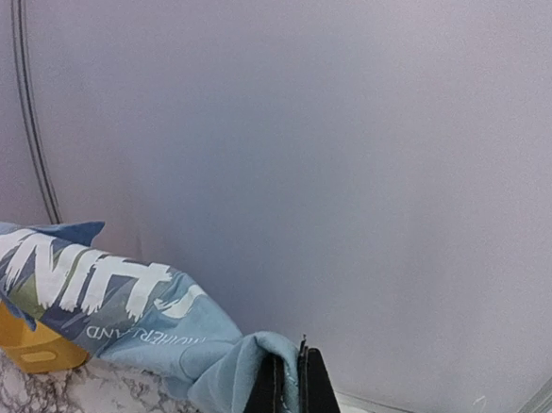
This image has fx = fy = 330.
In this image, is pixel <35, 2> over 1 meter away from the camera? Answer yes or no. No
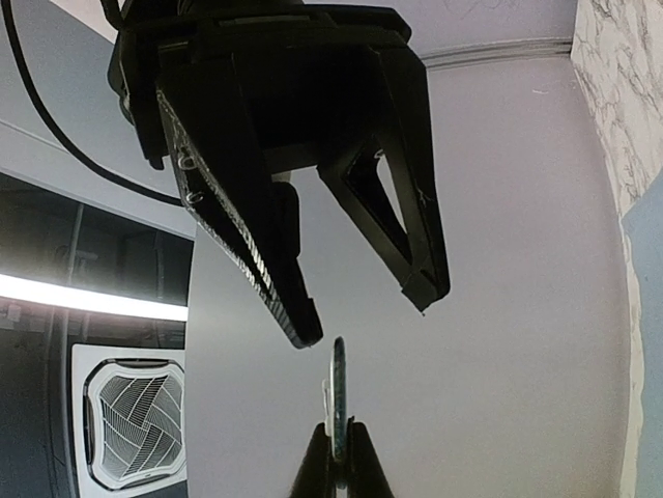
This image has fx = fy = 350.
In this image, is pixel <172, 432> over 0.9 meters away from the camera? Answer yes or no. Yes
